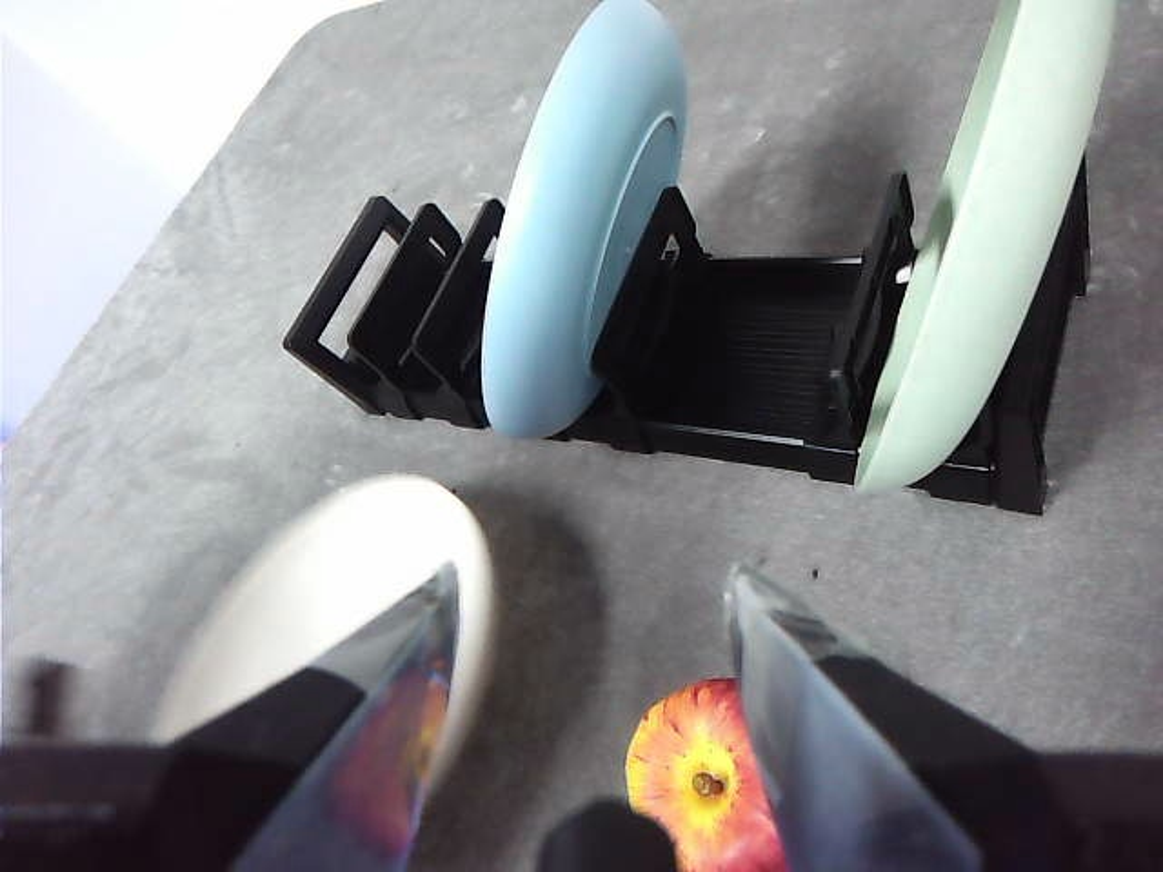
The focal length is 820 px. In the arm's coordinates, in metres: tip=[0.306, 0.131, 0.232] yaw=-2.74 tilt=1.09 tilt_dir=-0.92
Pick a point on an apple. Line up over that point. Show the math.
Apple: pixel (693, 772)
Where the gripper would land: (848, 859)
Offset right in the picture ≈ -0.036 m
Offset up in the picture ≈ 0.016 m
Picture right, in the arm's axes = (cos(yaw), sin(yaw)) = (cos(-2.74), sin(-2.74)) = (-0.920, -0.391)
Picture up, in the arm's axes = (-sin(yaw), cos(yaw)) = (0.391, -0.920)
Move = offset right × picture right + offset up × picture up = -0.036 × (-0.920, -0.391) + 0.016 × (0.391, -0.920) = (0.039, -0.001) m
Target = tip + move = (0.306, 0.131) + (0.039, -0.001) = (0.345, 0.130) m
Length of the move = √(0.039² + (-0.001)²) = 0.039 m
Lined up to begin with (within 0.02 m)? 0.039 ≥ 0.02, so no
